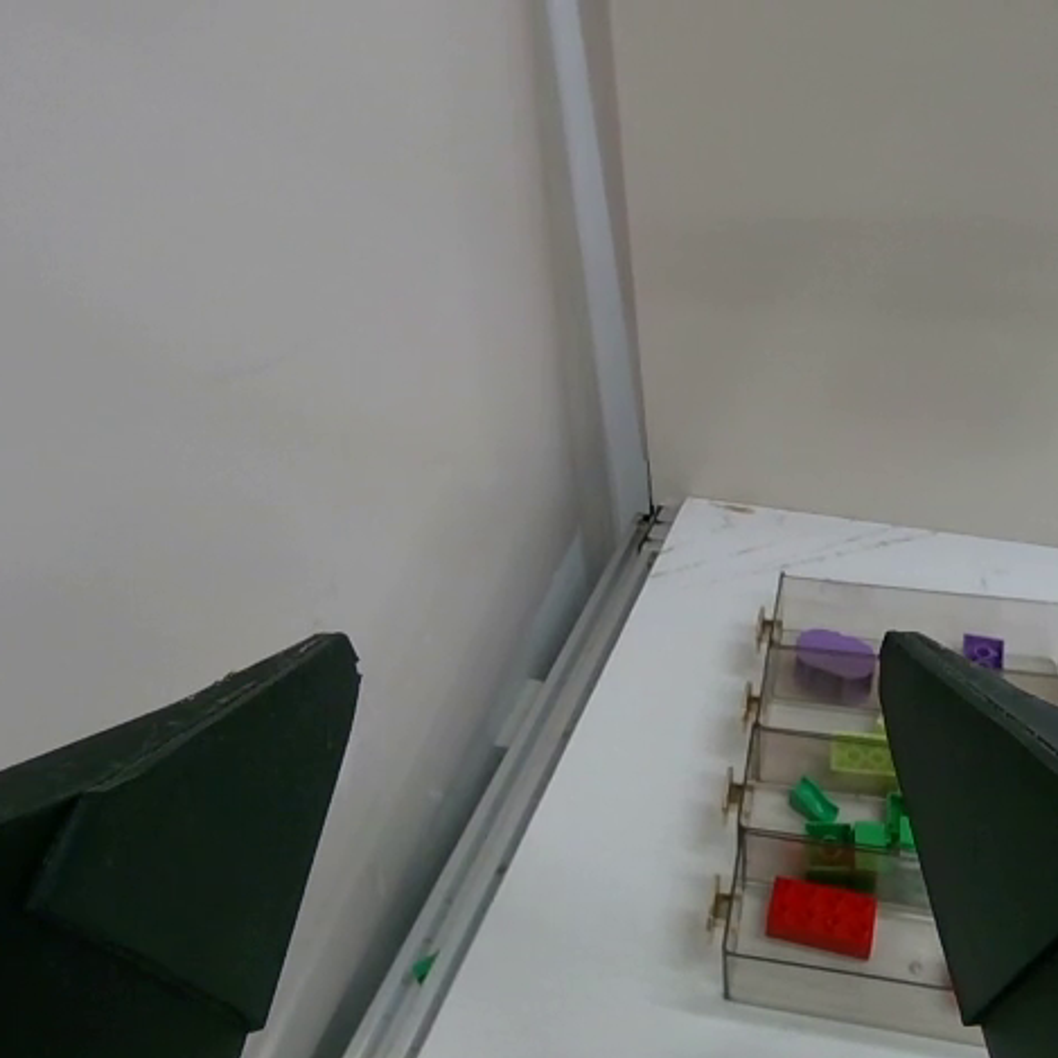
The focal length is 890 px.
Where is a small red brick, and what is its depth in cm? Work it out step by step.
Location: (815, 914)
Edges: (770, 906), (874, 928)
Size in pixels = sqrt((874 - 770)**2 + (928 - 906)**2) = 106 px
Actual size ~ 6.3 cm
Depth = focal length * actual size / size in pixels = 890 * 6.3 / 106 = 52.9 cm
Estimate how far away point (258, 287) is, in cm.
41.2
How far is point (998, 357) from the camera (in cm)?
70.9
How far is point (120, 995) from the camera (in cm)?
8.7
